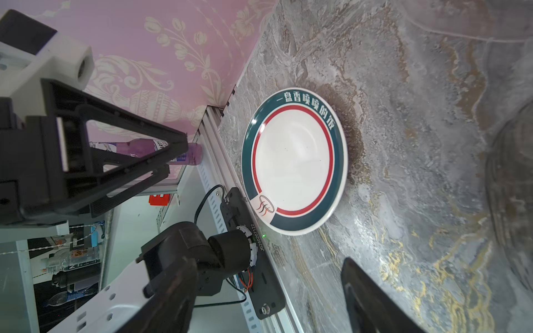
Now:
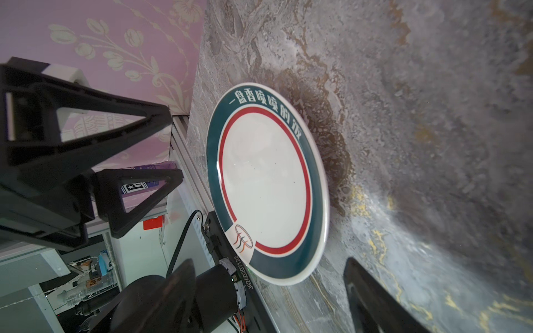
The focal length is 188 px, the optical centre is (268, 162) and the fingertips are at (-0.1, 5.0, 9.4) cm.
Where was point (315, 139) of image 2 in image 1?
[343, 130]
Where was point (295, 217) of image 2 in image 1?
[315, 187]
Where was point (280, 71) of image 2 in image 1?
[322, 84]
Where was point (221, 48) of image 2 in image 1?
[273, 61]
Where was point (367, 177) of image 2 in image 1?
[373, 158]
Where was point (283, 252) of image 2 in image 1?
[300, 213]
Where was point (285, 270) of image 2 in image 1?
[301, 224]
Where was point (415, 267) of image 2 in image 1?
[396, 213]
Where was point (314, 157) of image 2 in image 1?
[341, 141]
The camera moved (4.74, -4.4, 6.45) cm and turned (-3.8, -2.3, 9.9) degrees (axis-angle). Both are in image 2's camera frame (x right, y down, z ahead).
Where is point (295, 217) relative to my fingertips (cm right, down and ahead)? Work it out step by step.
Same point in image 1: (315, 187)
Lens distortion: small
Without the rotation = (315, 187) rotated by (3.8, 2.3, -9.9) degrees = (325, 166)
Disparity in y = 166 - 217 = -51 px
Pixels from centre = 166 - 162 = 4 px
Depth = (focal length · move down - pixels from centre · move ahead) / disparity = (188 · (-4.4) - 4 · 6.45) / (-51) = (-827.2 - 25.8) / (-51) = -853 / (-51) = 16.7 cm
Right of the camera ≈ 2.5 cm
Down from the camera ≈ 4.6 cm
From the fingertips = (right, down, depth) - fingertips = (2.5, 4.6, 16.7) - (-0.1, 5.0, 9.4) = (2.6, -0.4, 7.3) cm
If I closed now, would that point be between the fingertips? no
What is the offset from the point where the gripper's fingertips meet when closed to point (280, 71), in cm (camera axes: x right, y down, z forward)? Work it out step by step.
Same point in image 1: (322, 84)
Lens distortion: small
Without the rotation = (322, 84) rotated by (3.8, 2.3, -9.9) degrees = (316, 59)
Disparity in x = 316 - 280 = 36 px
Pixels from centre = 316 - 268 = 48 px
Depth = (focal length · move right - pixels from centre · move ahead) / disparity = (188 · 4.74 - 48 · 6.45) / 36 = (891.12 - 309.6) / 36 = 581.52 / 36 = 16.2 cm
Right of the camera ≈ 1.1 cm
Down from the camera ≈ -7.3 cm
From the fingertips = (right, down, depth) - fingertips = (1.1, -7.3, 16.2) - (-0.1, 5.0, 9.4) = (1.2, -12.3, 6.8) cm
If I closed now, would that point be between the fingertips? no
